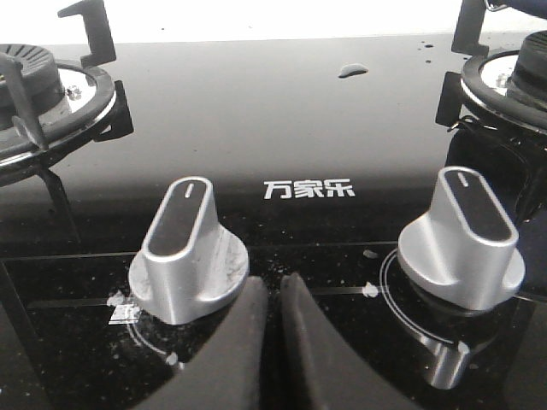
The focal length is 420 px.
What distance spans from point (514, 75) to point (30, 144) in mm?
329

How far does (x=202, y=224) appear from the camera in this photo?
0.14 m

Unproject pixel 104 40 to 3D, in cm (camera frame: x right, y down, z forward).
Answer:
(-13.9, -12.1, 34.9)

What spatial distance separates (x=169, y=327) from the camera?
0.15 meters

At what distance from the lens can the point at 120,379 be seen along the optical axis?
0.14m

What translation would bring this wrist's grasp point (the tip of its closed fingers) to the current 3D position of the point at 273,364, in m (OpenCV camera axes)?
(0.000, 0.013, -0.006)

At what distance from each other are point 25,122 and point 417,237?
0.720ft

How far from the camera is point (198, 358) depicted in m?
0.07

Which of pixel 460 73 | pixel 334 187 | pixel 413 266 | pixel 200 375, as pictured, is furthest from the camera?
pixel 460 73

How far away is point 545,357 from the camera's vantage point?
14.0 centimetres

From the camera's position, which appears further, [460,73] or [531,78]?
[460,73]

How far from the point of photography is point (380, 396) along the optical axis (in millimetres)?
64

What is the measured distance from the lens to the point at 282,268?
0.579ft

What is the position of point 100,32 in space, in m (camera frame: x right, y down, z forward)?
(-0.140, -0.126, 0.344)

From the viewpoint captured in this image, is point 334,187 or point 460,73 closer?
point 334,187

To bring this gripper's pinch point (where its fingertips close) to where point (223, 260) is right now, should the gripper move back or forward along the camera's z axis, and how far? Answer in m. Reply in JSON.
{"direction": "forward", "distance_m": 0.034}

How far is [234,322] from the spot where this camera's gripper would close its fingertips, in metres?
0.03

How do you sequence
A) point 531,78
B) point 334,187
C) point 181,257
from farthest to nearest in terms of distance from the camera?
point 531,78
point 334,187
point 181,257

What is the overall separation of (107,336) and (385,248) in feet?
0.38

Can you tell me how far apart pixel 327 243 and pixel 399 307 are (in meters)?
0.04

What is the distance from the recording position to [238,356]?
74 millimetres

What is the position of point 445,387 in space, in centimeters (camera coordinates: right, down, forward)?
(5.4, 6.2, 13.3)

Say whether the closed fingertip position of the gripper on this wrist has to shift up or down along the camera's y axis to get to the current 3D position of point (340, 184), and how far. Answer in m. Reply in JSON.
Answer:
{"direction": "up", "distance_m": 0.035}

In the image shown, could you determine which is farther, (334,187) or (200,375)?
(334,187)

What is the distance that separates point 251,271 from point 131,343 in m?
0.05

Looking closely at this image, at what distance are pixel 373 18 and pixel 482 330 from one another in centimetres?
45.6

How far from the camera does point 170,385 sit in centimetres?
6.6
